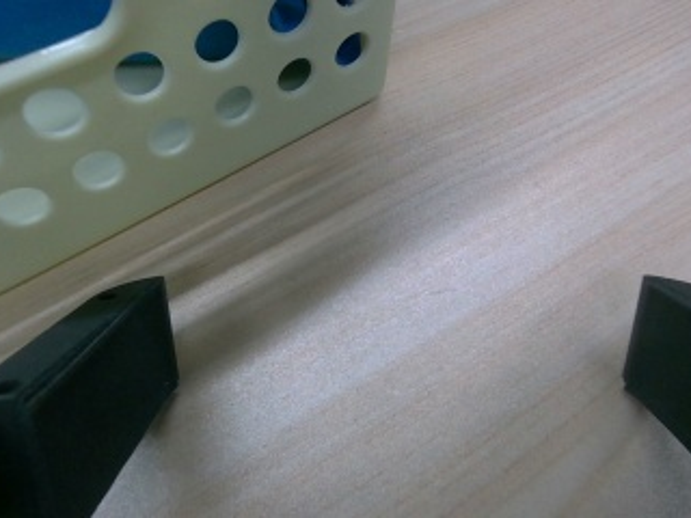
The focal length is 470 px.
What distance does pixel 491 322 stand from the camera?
10.1cm

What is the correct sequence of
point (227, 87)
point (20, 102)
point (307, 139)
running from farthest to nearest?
point (307, 139), point (227, 87), point (20, 102)

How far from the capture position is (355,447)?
9.1 cm

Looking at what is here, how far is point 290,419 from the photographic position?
9.3cm

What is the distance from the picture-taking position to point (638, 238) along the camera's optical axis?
11.0 centimetres

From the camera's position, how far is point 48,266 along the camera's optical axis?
107mm

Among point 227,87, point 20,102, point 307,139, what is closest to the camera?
point 20,102

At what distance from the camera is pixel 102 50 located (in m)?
0.07

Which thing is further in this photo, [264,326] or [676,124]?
[676,124]

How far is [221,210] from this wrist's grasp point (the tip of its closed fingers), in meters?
0.05

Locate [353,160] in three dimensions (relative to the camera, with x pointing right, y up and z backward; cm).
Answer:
(0.2, 2.6, -12.2)

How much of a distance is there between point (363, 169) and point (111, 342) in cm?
7.4

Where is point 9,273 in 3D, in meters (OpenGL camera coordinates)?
(-0.072, -0.003, -0.102)

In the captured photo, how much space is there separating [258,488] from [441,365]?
1.69 inches

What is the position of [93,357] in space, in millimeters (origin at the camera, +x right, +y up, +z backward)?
(-33, -13, -63)

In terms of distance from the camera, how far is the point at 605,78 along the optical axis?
0.439 ft

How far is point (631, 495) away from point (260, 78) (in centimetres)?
11.0

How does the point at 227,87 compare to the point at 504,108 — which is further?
the point at 504,108

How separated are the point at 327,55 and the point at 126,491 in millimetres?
98

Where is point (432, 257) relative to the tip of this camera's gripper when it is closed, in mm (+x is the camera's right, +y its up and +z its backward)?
(7, 8, 4)

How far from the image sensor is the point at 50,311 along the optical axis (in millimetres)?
104

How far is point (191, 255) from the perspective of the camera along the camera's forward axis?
0.11 metres

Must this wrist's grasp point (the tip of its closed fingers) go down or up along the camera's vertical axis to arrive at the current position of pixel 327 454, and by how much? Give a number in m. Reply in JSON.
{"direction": "down", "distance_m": 0.030}

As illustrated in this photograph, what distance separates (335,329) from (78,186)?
59 millimetres

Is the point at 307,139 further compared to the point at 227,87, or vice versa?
the point at 307,139

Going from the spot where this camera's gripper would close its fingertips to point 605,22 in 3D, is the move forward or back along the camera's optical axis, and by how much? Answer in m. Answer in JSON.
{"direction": "forward", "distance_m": 0.032}

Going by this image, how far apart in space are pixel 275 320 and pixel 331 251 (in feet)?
0.07
